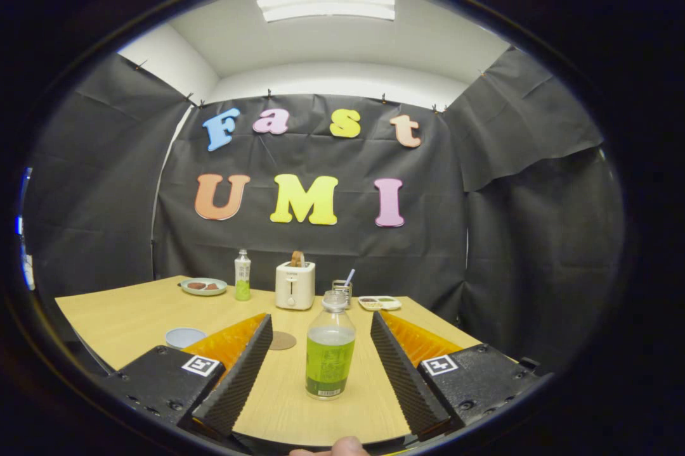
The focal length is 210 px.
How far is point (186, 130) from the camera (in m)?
1.036
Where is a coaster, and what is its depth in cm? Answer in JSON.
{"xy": [282, 341], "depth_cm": 40.6}
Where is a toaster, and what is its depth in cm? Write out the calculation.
Location: (295, 285)
Edge pixels: (275, 285), (314, 285)
Size in the image = 314 − 275 = 39 px
Physical size ≈ 13.1 cm
Distance from the camera = focal length × physical size ÷ size in the image = 210 × 13.1 ÷ 39 = 70.5 cm
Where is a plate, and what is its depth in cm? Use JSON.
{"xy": [203, 289], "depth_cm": 66.7}
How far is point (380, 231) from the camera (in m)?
0.973
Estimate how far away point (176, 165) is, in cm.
99.1
